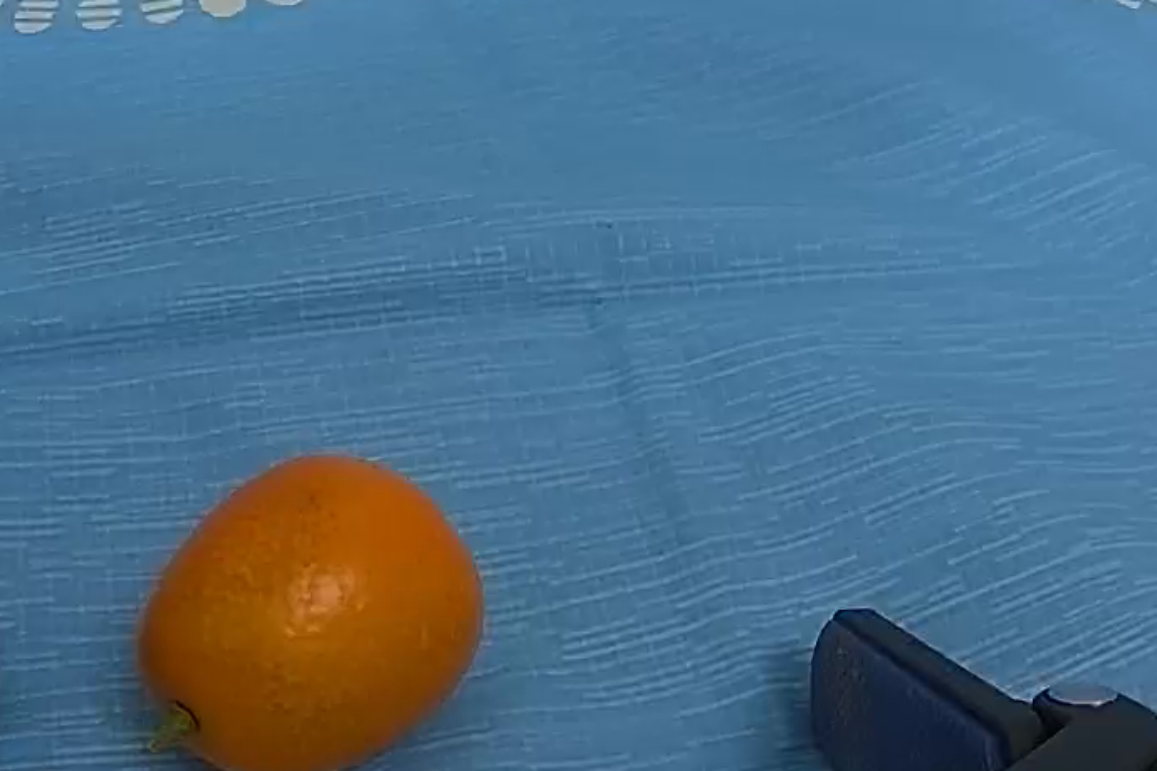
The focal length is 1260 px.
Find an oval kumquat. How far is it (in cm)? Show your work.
Pixel: (309, 620)
Endpoints: (158, 733), (445, 517)
Apparent size = √((445 − 158)² + (733 − 517)²) = 359 px
Actual size ≈ 3.9 cm
Depth = focal length × actual size / apparent size = 1260 × 3.9 / 359 = 13.7 cm
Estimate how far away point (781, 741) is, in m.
0.134
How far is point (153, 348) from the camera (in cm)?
18.1
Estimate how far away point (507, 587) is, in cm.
15.1
